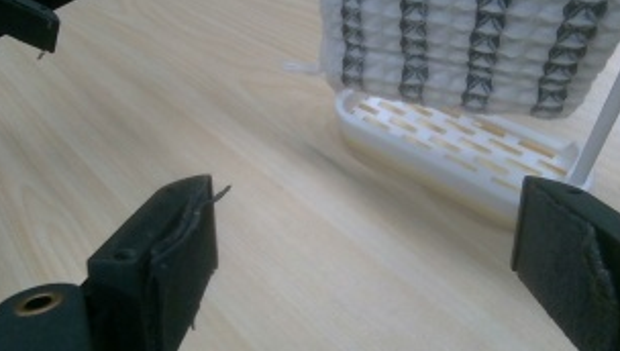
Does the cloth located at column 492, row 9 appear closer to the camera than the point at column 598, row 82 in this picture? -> yes
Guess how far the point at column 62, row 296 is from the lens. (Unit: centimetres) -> 6.5 centimetres
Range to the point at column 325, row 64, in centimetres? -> 25.4 centimetres
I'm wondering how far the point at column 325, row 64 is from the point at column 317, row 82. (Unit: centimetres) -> 10.1 centimetres
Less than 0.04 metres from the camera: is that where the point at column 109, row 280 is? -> no
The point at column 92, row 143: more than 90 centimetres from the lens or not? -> no
